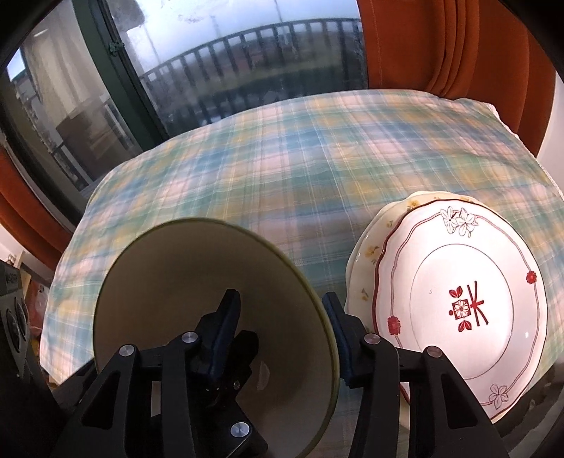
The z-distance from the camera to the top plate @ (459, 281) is 5.0 in.
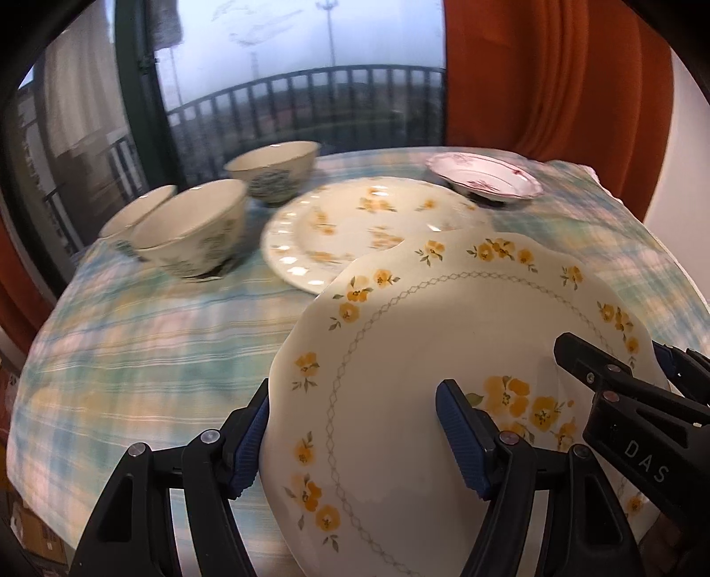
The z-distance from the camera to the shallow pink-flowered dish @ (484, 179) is 14.0 in.
